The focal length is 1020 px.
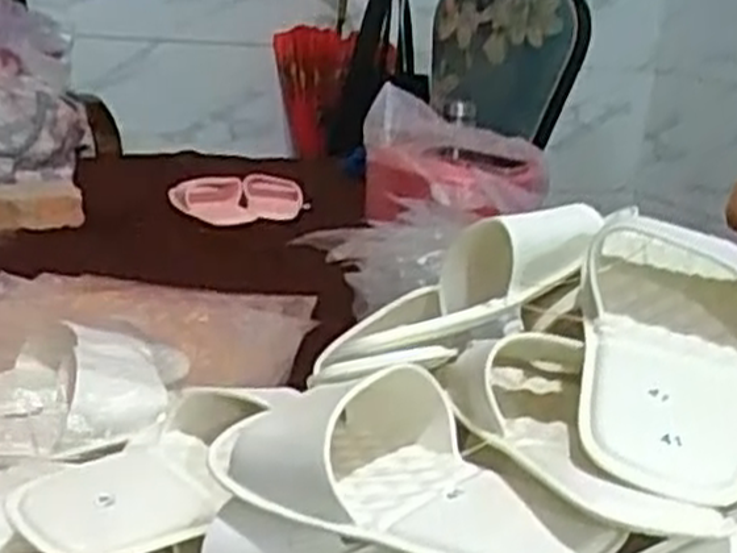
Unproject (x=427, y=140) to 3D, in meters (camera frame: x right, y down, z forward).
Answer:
(0.108, -0.252, 1.886)

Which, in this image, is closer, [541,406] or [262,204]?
[541,406]

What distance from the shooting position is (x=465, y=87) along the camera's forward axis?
257.2 centimetres

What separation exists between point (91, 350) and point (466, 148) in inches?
44.96

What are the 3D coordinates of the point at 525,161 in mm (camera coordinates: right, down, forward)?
(266, -195, 1719)

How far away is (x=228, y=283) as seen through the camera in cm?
127.8

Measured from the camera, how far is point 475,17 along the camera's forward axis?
2.505 metres

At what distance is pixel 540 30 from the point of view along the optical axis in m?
2.354

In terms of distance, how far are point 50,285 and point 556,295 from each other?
0.706m

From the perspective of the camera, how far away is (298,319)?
1163 millimetres

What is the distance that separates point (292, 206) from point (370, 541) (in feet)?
4.353

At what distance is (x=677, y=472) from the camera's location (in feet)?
1.441

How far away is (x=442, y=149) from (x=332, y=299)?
710 millimetres

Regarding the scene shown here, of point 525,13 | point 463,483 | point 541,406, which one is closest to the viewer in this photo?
point 463,483

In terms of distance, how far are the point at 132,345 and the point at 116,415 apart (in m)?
0.149

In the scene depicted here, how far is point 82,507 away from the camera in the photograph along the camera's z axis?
0.583m

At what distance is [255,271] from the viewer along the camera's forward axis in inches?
50.28

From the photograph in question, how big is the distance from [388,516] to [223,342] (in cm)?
66.7

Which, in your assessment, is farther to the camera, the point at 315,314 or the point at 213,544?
the point at 315,314

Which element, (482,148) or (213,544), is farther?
(482,148)

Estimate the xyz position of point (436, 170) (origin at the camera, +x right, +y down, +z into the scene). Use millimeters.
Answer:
(108, -168, 1618)

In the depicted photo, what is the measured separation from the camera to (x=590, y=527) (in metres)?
0.432

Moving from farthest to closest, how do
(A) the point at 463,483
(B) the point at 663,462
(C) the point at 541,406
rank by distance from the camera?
(C) the point at 541,406, (A) the point at 463,483, (B) the point at 663,462
